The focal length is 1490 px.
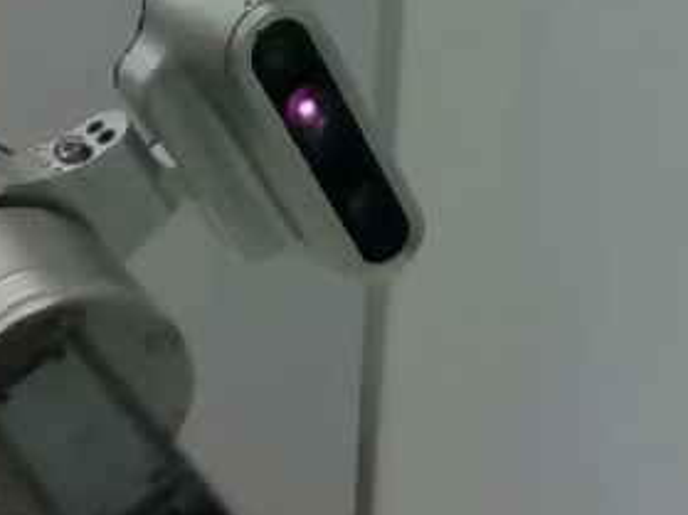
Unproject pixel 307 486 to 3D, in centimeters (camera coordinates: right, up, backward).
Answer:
(-3.4, -21.6, -141.8)

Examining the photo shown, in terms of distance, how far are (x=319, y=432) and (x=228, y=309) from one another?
14.7cm

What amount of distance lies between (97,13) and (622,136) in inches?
24.79

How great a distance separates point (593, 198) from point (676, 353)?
0.454ft

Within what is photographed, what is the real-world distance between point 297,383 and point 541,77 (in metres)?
0.530

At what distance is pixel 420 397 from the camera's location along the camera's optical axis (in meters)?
1.221

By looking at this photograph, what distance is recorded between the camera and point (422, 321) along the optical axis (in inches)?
47.72

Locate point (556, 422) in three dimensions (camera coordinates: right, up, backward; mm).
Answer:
(132, -103, -927)

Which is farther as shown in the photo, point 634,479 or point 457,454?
point 457,454

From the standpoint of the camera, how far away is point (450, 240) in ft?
3.728

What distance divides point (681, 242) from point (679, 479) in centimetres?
12.2

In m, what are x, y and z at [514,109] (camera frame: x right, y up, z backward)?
(0.115, 0.100, -1.000)

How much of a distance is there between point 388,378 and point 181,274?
21.1 cm

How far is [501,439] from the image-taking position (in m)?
1.024

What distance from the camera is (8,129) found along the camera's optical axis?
1.322m

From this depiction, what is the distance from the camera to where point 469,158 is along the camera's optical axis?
1089mm

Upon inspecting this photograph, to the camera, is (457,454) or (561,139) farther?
(457,454)

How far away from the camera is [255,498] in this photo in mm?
1416

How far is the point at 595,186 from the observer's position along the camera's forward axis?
34.01 inches

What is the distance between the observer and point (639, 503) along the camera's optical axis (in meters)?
0.810
